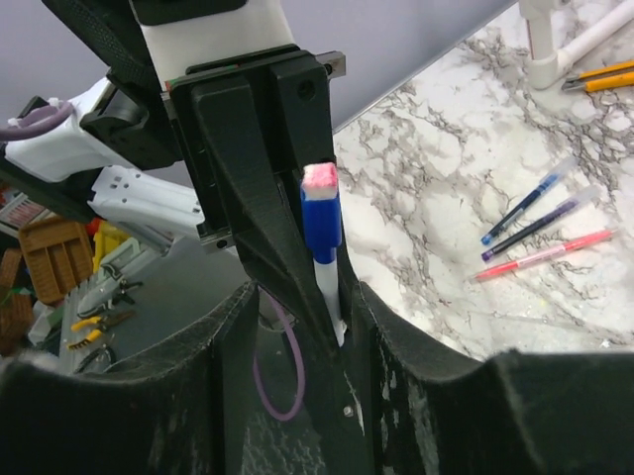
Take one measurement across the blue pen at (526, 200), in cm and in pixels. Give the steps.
Real span ≈ 14.5 cm
Opposite edges: (483, 242), (574, 157)
Span in the image = √((574 - 483)² + (242 - 157)²) = 125 px
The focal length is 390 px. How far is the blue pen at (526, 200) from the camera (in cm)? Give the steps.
Distance from the camera = focal length · real span / span in the image = 390 · 14.5 / 125 = 45.2 cm
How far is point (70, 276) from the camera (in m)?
1.971
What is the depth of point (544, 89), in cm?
51.6
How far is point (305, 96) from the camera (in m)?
0.155
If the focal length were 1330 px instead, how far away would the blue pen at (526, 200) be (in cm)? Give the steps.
Distance from the camera = focal length · real span / span in the image = 1330 · 14.5 / 125 = 154.3 cm
